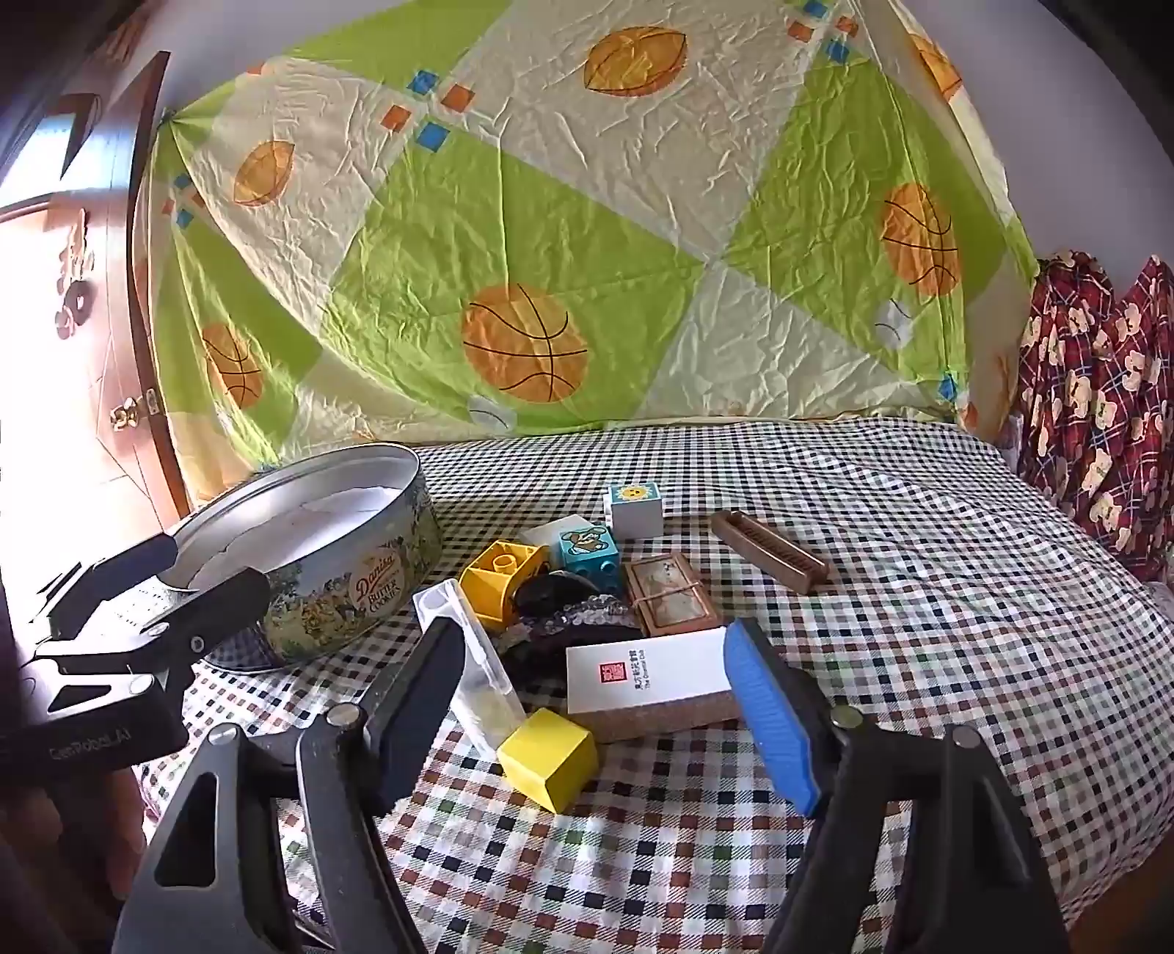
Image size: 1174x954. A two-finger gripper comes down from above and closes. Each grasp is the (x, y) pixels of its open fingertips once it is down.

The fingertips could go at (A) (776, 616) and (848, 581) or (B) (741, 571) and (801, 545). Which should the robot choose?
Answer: B

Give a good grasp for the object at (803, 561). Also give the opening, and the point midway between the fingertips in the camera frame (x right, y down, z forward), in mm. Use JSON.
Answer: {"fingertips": [[721, 564], [777, 525]], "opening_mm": 70, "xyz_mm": [112, 27, 304]}

